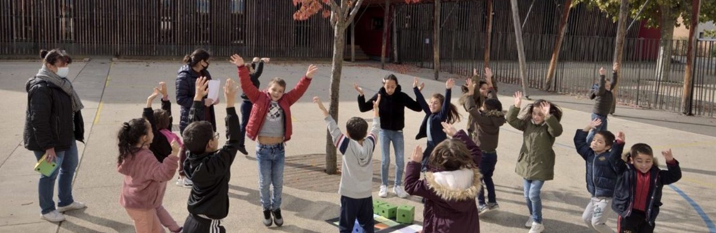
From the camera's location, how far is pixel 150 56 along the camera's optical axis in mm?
25535

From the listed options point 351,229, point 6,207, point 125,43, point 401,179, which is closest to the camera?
point 351,229

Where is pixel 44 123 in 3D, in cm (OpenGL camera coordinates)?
(-281, -7, -539)

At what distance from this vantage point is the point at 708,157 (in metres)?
9.87

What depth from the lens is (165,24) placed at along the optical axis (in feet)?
83.8

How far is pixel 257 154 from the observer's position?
18.9 ft

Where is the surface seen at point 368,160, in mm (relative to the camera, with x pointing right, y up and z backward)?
(81, -346, -4779)

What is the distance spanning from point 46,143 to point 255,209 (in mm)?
2099

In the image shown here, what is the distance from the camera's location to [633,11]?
2406cm

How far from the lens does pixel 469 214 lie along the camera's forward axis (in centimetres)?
411

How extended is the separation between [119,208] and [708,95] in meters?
14.5

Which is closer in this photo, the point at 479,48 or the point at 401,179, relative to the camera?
the point at 401,179

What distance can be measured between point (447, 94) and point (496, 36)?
25596 millimetres

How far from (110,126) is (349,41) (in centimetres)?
2149

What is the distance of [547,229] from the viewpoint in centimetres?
605

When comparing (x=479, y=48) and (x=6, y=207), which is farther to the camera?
(x=479, y=48)

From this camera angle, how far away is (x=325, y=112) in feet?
16.7

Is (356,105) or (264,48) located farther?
(264,48)

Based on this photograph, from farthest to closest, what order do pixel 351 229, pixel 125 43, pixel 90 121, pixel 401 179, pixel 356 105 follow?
pixel 125 43
pixel 356 105
pixel 90 121
pixel 401 179
pixel 351 229

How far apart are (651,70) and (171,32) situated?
18.3 m

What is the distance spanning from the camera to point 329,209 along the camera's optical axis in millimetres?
6414

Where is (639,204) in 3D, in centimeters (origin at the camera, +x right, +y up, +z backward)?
(219, -68, -482)

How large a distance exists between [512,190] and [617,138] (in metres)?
2.54
